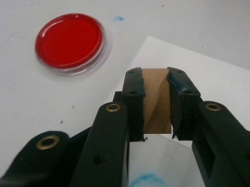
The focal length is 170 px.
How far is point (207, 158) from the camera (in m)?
0.073
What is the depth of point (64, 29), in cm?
19.9
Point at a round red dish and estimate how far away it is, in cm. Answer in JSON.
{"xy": [70, 41], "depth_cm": 19.2}
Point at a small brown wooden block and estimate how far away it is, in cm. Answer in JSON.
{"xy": [156, 100], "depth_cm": 10.3}
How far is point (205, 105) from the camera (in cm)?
7.9
